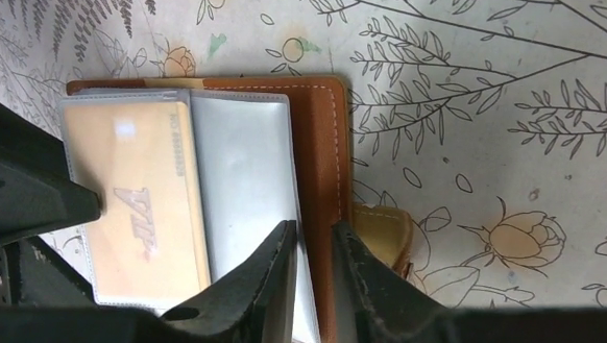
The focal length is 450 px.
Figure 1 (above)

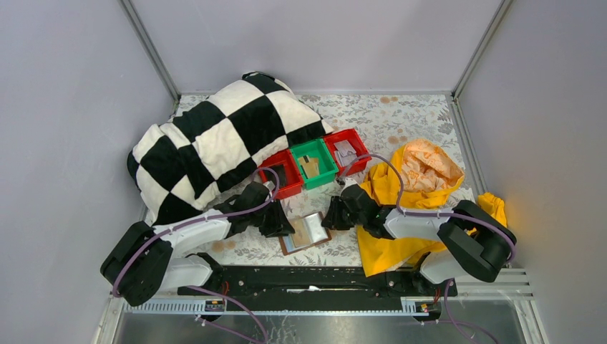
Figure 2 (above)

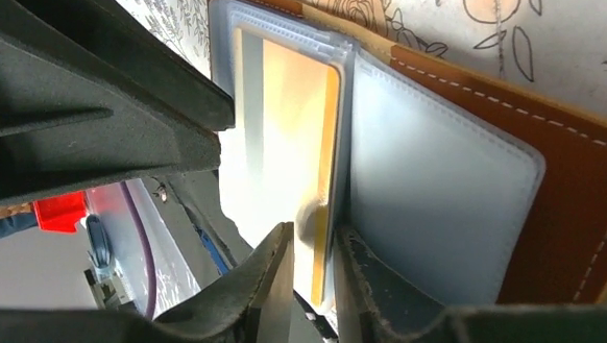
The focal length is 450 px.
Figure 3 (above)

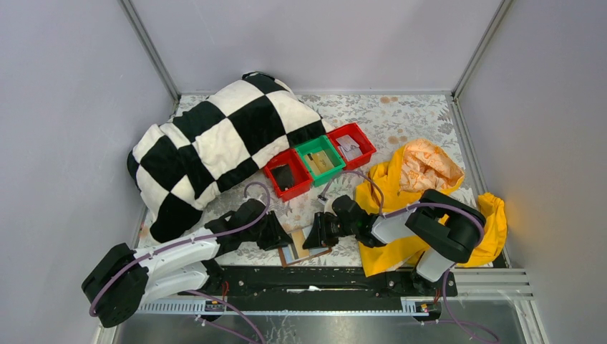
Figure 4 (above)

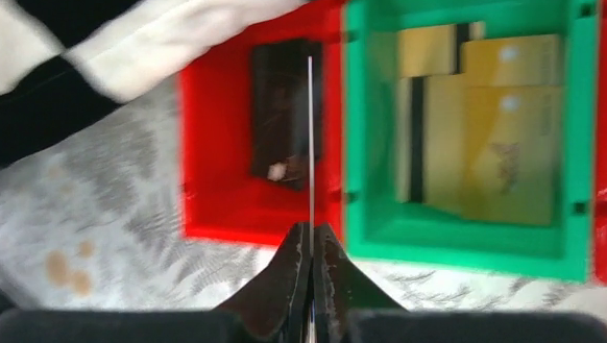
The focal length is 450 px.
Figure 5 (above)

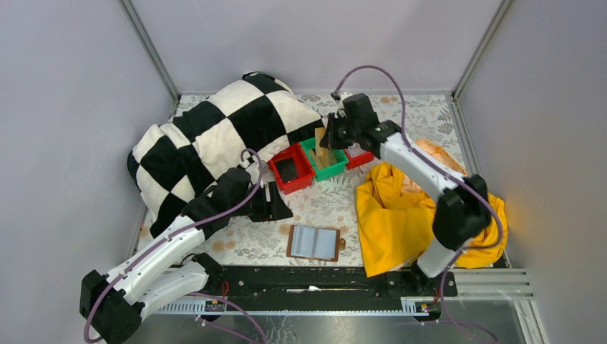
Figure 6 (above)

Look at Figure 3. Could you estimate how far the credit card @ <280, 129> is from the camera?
About 14.8cm
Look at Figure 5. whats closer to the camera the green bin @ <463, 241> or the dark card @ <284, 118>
The green bin
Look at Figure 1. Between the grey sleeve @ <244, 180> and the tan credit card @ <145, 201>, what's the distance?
About 4.8cm
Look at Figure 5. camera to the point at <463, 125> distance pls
About 29.1cm
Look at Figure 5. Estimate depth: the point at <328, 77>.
About 25.5cm
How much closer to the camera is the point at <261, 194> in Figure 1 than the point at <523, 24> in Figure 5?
11.2cm
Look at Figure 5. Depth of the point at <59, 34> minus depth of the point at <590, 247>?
About 7.7cm
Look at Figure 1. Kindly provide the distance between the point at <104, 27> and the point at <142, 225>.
About 9.3cm
